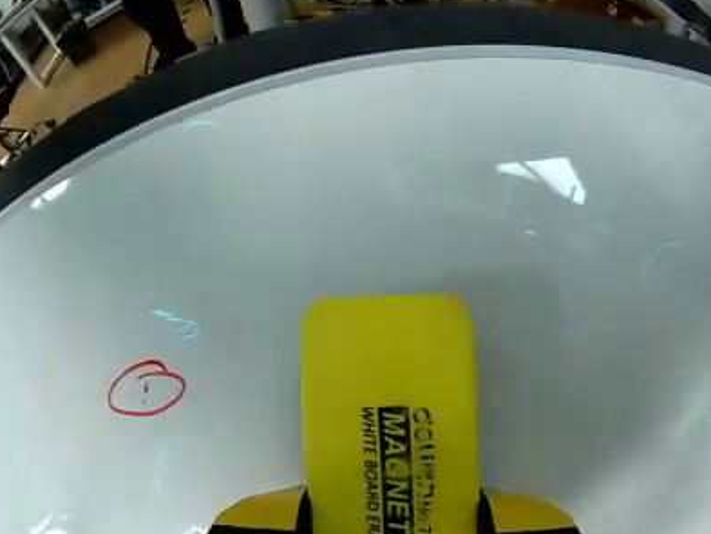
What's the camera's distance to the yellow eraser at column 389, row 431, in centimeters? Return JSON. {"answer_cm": 9}
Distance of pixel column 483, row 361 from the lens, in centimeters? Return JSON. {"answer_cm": 13}
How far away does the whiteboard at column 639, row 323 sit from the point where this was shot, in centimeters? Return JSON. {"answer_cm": 12}
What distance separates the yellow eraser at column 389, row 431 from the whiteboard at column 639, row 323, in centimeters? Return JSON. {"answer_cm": 11}
